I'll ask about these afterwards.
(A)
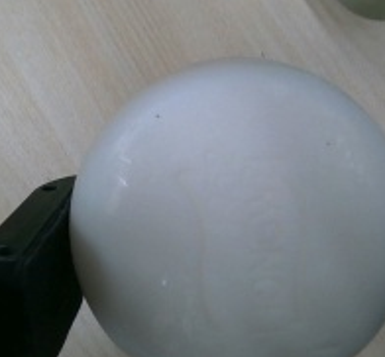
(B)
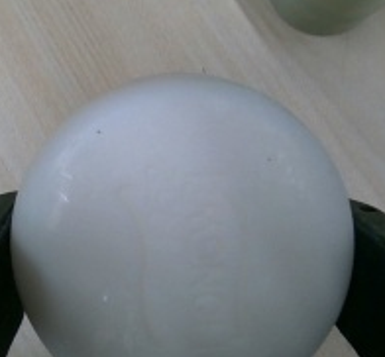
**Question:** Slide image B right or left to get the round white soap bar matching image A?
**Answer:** right

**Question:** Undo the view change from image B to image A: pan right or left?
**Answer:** right

